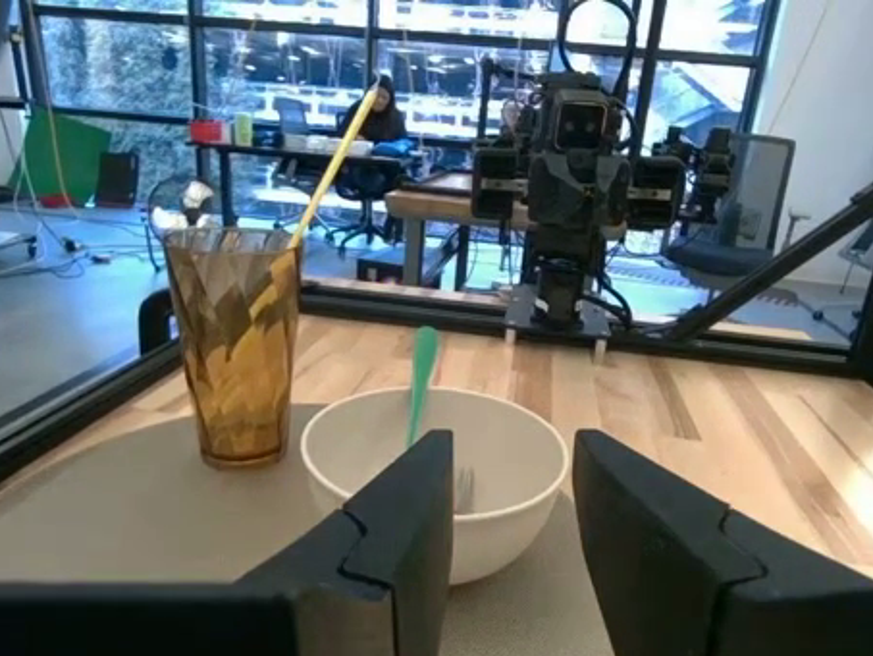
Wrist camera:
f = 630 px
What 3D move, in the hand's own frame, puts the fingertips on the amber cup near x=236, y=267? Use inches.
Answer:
left by 6 in; down by 1 in; forward by 11 in
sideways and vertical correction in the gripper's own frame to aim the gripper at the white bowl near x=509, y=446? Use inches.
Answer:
right by 1 in; down by 5 in
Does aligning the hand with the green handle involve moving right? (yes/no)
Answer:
no
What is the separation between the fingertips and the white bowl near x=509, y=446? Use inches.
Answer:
about 12 in
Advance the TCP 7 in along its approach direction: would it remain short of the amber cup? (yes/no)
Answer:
yes
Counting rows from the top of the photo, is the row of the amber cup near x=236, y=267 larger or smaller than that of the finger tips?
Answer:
smaller
